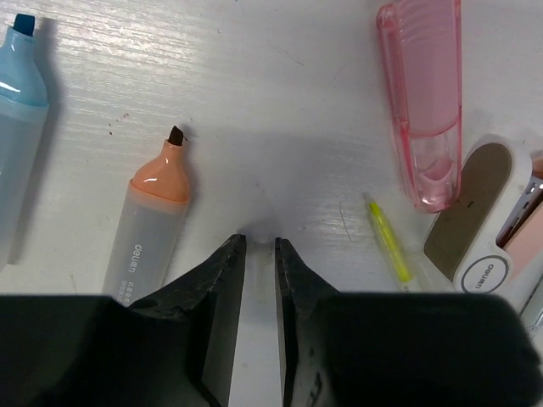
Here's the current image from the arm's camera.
Q: How far is point column 41, row 221 from where the picture was taken?
A: Roughly 0.138 m from the viewpoint.
Q: What distance separates point column 20, row 80 from the camera?
A: It's roughly 0.109 m from the lens.
Q: As seen in the photo, which lies farther from the camera: point column 327, row 275 or point column 316, row 60?
A: It's point column 327, row 275.
